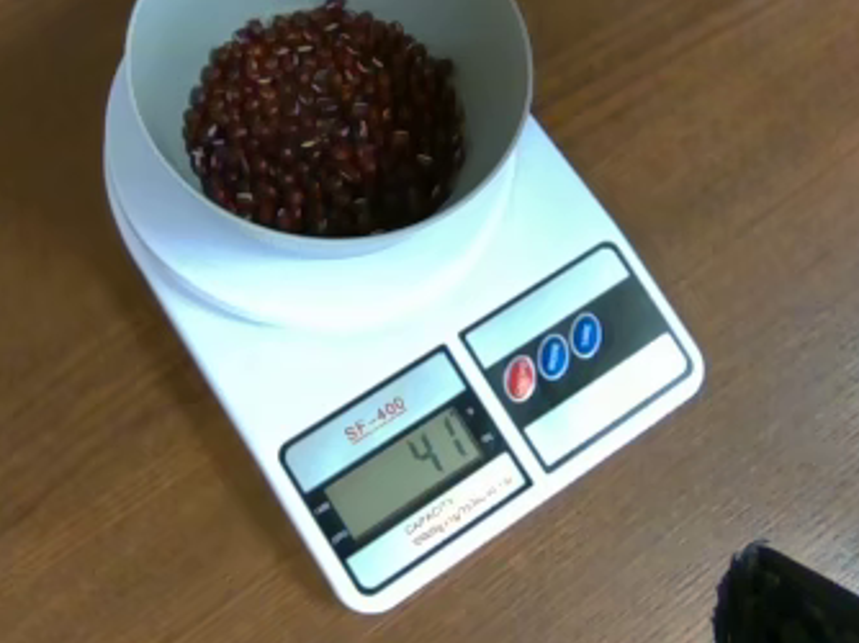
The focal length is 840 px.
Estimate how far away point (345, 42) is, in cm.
29.1
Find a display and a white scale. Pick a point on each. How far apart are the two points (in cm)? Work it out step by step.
Display: at (430, 456), depth ≈ 27.8 cm
White scale: at (435, 369), depth ≈ 28.4 cm
Difference across the image ≈ 2.9 cm
Depth difference = 28.4 − 27.8 = 0.6 cm
Total distance = √(difference across the image² + depth difference²) = √(2.9² + 0.6²) = 3.0 cm
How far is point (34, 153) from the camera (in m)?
0.32
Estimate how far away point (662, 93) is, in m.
0.35
